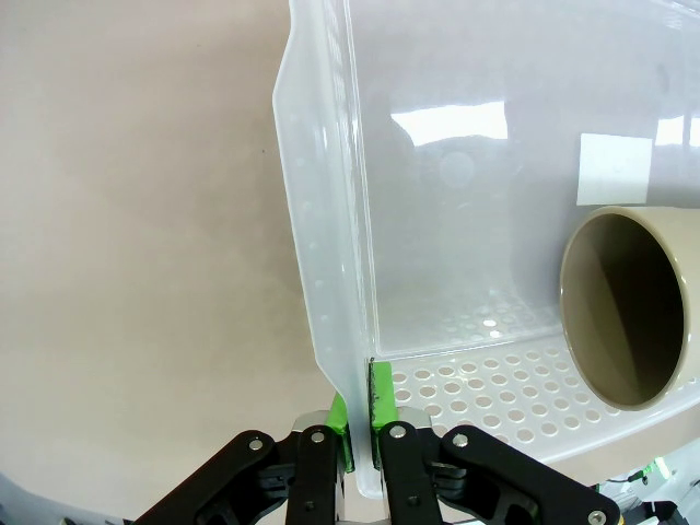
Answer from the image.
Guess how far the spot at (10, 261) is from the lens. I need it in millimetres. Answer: 171 millimetres
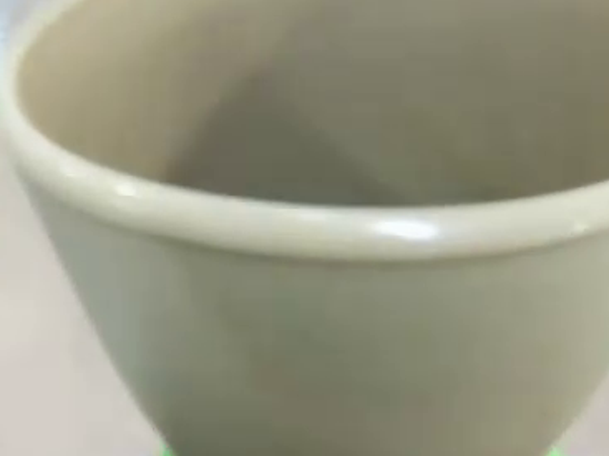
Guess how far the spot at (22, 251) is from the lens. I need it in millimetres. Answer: 483 millimetres
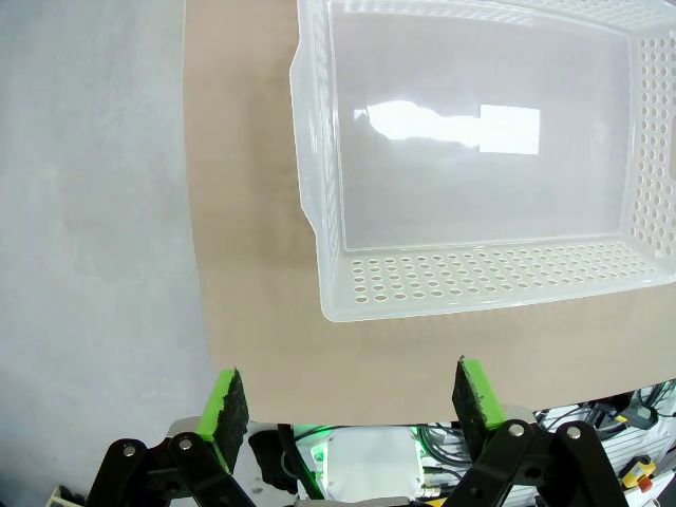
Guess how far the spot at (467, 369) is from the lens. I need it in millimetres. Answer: 120 millimetres
